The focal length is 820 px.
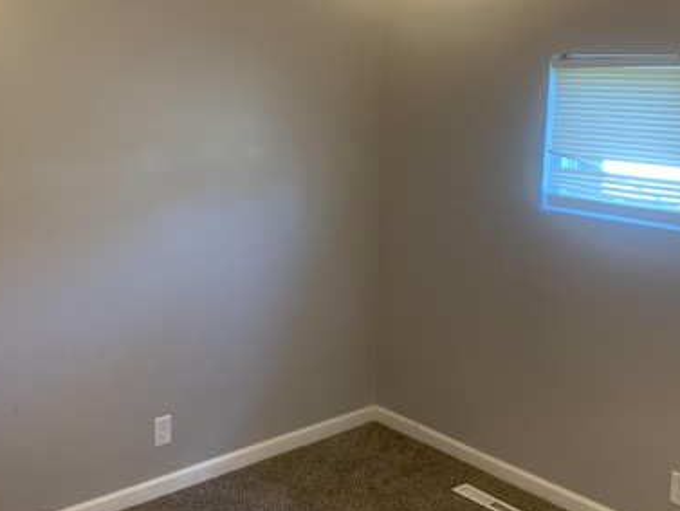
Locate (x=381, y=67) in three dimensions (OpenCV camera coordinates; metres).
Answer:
(0.18, -0.80, 3.50)

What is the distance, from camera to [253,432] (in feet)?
11.3

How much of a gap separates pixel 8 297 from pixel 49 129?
56 cm

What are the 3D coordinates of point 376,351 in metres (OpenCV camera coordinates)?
(0.17, 0.44, 3.81)

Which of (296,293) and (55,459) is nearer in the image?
(55,459)

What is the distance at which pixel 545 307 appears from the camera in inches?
120

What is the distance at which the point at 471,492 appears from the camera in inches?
127

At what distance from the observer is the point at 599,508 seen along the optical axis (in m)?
3.02

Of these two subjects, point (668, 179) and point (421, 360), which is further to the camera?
point (421, 360)

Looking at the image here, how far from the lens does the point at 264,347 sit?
3.40 meters

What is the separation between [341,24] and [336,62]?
0.51ft

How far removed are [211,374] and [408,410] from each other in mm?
961

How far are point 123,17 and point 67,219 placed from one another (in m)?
0.70

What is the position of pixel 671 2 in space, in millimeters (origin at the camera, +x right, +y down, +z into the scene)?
(1024, -781, 2540)

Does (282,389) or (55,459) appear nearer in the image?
(55,459)

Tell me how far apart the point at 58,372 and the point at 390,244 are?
59.1 inches

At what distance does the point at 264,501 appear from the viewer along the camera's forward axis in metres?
3.16

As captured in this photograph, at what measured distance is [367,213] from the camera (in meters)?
3.62

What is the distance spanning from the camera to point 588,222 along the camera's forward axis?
113 inches

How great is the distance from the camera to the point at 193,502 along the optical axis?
10.3 feet

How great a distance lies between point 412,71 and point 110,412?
179 centimetres
